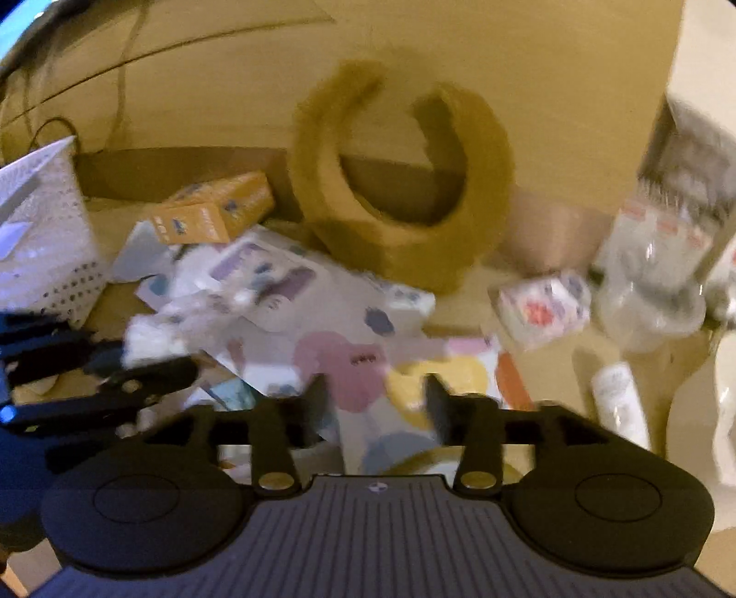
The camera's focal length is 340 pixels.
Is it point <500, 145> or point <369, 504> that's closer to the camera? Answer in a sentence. Point <369, 504> is the nearer one.
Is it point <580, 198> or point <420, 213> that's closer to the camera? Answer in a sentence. Point <580, 198> is the nearer one.
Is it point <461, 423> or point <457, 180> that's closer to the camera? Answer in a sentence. Point <461, 423> is the nearer one.
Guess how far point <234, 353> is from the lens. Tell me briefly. Roughly 8.7 inches.
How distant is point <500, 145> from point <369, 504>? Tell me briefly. About 8.0 inches.
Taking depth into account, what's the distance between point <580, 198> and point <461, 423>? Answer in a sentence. I get 9.2 inches.
